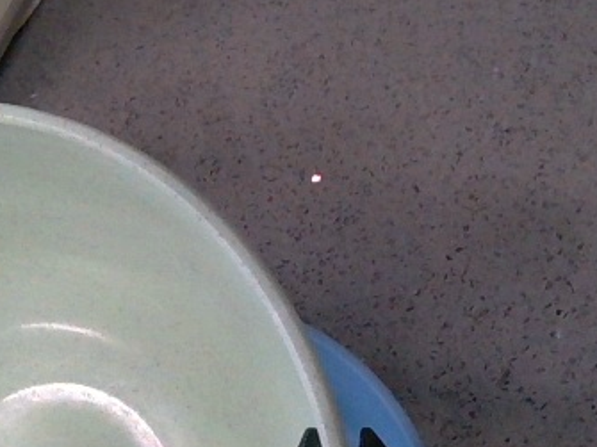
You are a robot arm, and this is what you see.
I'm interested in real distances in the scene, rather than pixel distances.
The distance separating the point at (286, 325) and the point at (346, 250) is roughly 16 cm.
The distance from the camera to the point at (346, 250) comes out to 26 cm.
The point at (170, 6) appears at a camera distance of 34 cm.
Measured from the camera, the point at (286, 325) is 9 cm away.
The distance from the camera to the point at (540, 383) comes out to 22 cm.
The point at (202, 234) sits 10 cm from the camera.
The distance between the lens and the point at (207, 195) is 28 cm.
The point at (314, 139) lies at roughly 28 cm from the camera.
